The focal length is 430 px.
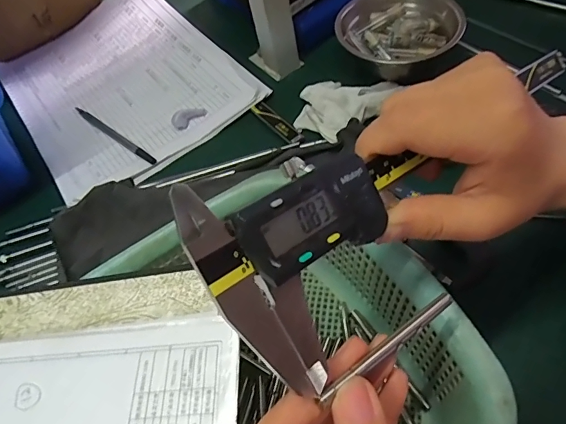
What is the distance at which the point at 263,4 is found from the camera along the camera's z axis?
0.419 m

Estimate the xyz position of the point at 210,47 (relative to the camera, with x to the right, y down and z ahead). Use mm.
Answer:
(-81, -190, 506)

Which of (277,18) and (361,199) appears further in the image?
(277,18)

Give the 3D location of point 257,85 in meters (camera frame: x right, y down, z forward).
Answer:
(-0.025, -0.136, 0.465)

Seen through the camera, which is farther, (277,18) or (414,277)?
(277,18)

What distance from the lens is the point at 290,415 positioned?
0.154 meters

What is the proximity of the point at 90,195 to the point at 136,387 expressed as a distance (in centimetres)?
22.3

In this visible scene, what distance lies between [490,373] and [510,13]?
18.54 inches

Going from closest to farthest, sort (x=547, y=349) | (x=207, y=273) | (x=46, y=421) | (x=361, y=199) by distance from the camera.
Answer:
(x=207, y=273)
(x=361, y=199)
(x=46, y=421)
(x=547, y=349)

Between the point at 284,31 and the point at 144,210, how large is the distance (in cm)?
23.0

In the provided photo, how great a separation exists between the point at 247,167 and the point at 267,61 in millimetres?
149

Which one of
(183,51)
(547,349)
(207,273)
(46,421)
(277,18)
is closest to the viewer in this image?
(207,273)

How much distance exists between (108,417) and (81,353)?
0.127 ft

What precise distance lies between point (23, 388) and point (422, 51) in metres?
0.425

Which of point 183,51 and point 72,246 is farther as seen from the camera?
point 183,51

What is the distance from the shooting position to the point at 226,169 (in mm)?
408

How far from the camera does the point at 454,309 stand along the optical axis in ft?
0.731

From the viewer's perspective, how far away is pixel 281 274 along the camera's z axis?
5.70 inches

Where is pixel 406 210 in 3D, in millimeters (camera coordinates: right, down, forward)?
(52, -1, 173)

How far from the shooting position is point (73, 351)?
0.236 meters

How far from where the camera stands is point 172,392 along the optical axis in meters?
0.215

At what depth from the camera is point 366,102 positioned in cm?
42.3

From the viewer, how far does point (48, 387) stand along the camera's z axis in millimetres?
228
